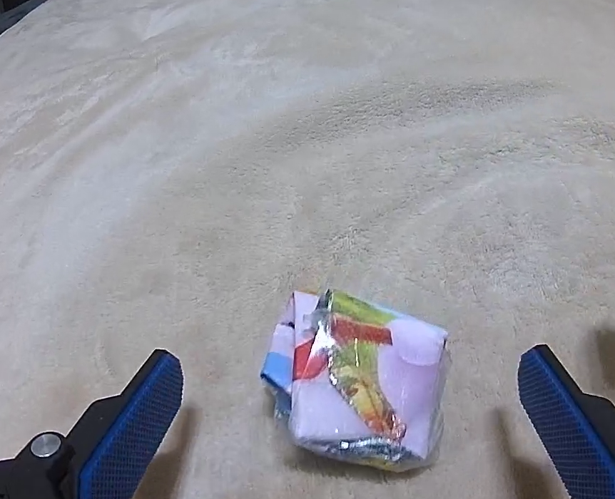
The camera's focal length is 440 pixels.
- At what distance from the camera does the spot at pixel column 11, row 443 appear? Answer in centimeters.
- ~11.6 centimeters
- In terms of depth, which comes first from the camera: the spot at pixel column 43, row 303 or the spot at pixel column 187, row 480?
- the spot at pixel column 187, row 480
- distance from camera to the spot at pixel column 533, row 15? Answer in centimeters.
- ~34.9 centimeters
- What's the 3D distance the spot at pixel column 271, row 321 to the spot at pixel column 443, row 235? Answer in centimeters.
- ~7.6 centimeters
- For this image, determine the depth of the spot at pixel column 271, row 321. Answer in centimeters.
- ~15.0 centimeters
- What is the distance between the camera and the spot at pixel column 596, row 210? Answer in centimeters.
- ~17.1 centimeters
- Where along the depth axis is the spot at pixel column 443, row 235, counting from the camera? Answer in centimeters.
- ~17.0 centimeters
